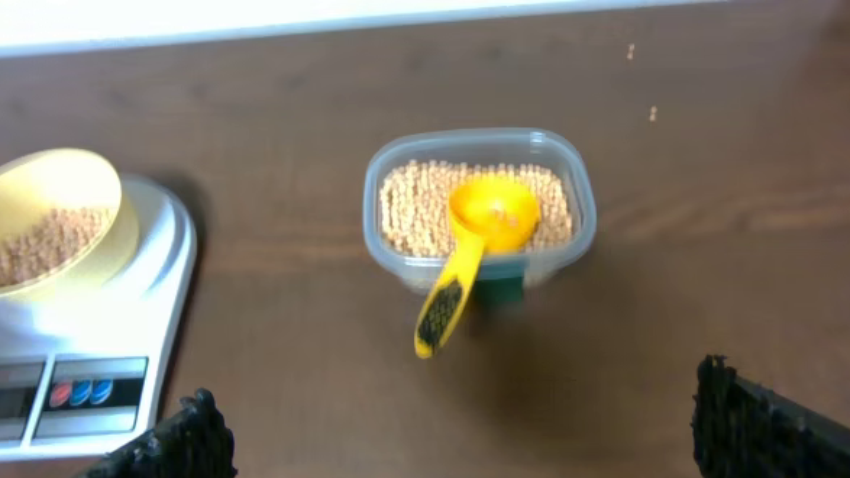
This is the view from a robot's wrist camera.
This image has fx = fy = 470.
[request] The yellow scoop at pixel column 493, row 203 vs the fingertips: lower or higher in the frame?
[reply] The yellow scoop at pixel column 493, row 203 is higher in the frame.
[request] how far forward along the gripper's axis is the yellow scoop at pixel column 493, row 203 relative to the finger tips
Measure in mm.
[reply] About 258 millimetres along the axis.
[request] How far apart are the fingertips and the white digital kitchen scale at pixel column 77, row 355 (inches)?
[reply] roughly 13.8 inches
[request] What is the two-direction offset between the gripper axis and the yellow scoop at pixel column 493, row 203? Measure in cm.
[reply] Shift 3.4 centimetres right and 3.5 centimetres down.
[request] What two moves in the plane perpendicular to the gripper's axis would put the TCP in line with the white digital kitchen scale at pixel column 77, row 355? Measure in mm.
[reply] It's 260 millimetres left and 128 millimetres down.
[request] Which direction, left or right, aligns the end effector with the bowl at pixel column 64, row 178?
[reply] That's left.
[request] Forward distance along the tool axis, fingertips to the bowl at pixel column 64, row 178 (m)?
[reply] Close to 0.278 metres.
